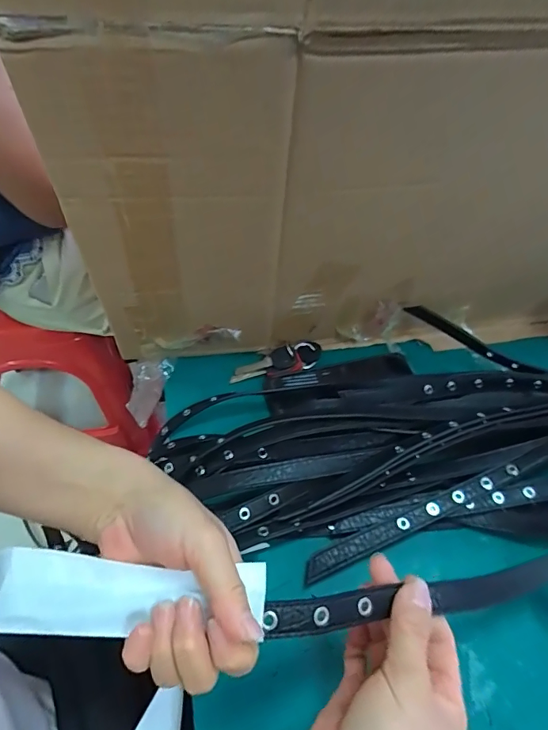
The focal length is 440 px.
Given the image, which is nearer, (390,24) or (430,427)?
(390,24)

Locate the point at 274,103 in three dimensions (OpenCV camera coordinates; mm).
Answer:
(0, -165, 278)

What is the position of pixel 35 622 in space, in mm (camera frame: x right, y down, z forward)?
(-135, 146, 249)

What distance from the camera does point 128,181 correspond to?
1.023 ft

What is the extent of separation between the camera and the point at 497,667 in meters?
0.345

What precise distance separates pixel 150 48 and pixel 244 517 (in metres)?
0.339

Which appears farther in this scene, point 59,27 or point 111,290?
point 111,290

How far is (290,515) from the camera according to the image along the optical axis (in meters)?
0.386

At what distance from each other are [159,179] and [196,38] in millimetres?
95

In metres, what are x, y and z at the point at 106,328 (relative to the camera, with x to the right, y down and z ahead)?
(-0.300, -0.065, 0.790)

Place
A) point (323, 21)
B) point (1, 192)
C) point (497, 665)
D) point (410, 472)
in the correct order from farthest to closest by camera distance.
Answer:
1. point (1, 192)
2. point (410, 472)
3. point (497, 665)
4. point (323, 21)

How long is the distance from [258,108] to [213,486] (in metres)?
0.295

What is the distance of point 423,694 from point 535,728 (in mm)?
182

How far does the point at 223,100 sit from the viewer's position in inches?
10.85

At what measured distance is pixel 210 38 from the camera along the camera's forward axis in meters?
0.242

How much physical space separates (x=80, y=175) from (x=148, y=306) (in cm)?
14.6

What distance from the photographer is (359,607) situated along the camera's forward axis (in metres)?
0.261

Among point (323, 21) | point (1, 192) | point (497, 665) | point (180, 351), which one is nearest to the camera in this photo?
point (323, 21)

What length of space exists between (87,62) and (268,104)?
0.348 ft

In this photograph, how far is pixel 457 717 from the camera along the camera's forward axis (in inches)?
9.33

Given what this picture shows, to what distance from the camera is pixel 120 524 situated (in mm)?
261

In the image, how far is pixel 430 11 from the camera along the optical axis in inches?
9.87

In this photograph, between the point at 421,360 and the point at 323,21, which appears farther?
the point at 421,360
